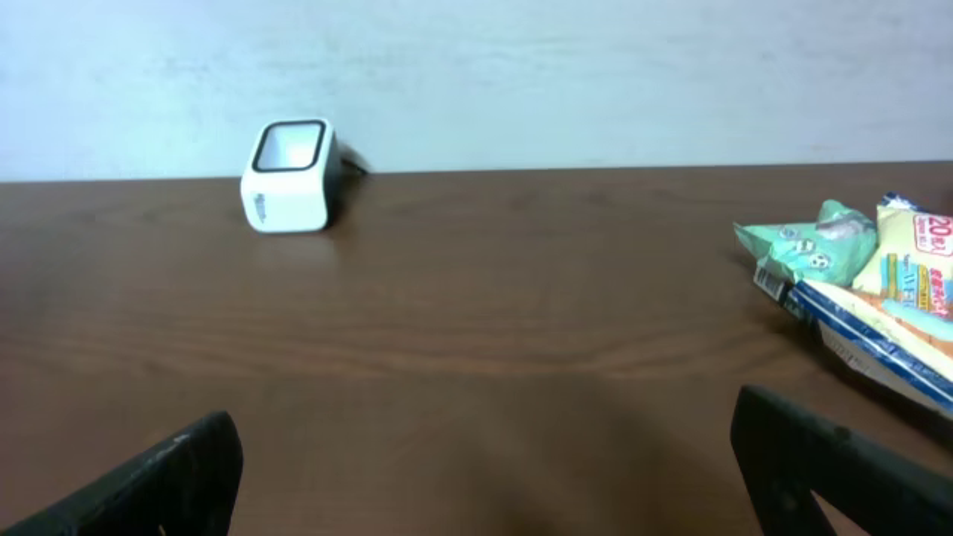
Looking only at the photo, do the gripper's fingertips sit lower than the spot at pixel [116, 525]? no
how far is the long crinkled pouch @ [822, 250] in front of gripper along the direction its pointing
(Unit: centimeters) 26.6
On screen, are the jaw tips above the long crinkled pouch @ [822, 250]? no
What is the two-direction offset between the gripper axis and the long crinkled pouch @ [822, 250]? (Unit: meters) right: 0.265 / down: 0.069
